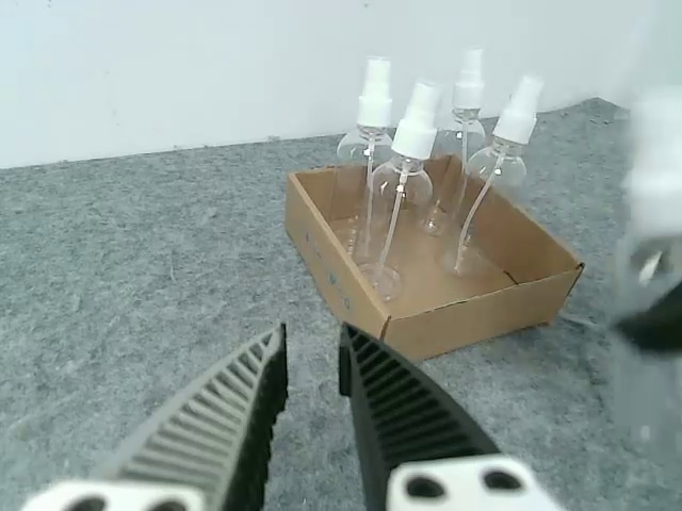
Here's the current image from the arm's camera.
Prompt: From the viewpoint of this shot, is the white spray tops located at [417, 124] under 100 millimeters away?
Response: no

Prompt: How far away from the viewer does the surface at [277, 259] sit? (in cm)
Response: 36.4

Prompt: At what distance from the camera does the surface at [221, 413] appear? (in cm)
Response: 9.1

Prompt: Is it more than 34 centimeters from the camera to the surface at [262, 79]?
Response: yes

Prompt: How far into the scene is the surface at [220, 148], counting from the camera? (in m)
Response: 0.484

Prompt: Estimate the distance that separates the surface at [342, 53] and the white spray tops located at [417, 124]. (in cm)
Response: 26.3

